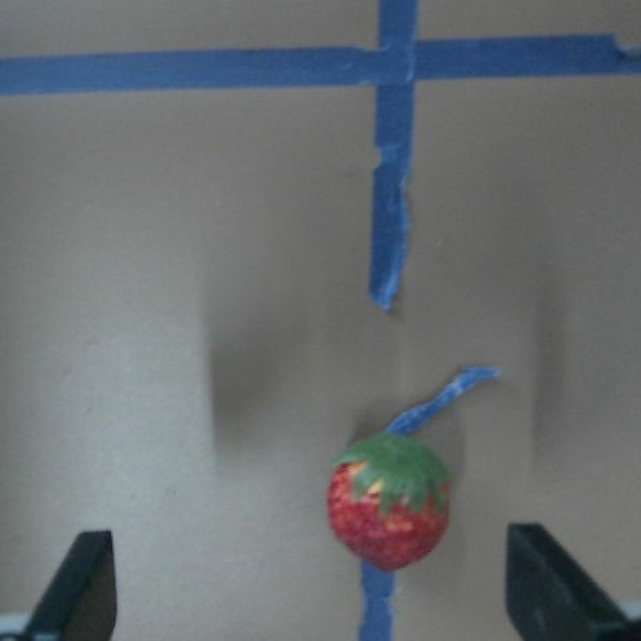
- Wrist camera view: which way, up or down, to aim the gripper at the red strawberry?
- up
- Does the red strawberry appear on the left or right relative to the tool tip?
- right
